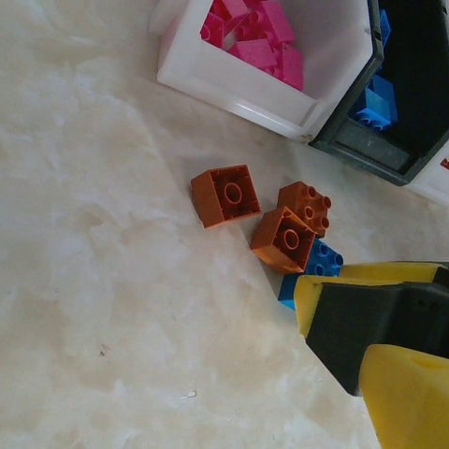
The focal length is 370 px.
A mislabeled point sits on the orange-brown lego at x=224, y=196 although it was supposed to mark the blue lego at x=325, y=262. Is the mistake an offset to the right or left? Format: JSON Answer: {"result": "left"}
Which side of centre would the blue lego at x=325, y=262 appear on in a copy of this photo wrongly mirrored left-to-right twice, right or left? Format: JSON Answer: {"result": "right"}
